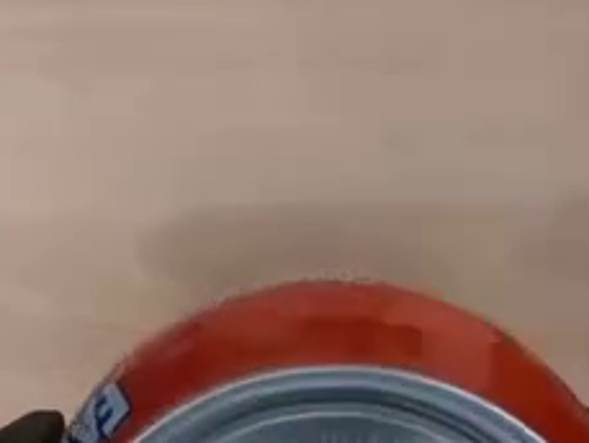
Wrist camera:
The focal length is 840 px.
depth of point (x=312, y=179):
20.9 centimeters
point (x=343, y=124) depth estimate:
20.9 centimeters
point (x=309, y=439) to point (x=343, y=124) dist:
13.4 centimeters
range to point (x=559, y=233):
21.0 centimeters
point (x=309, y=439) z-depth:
8.3 centimeters
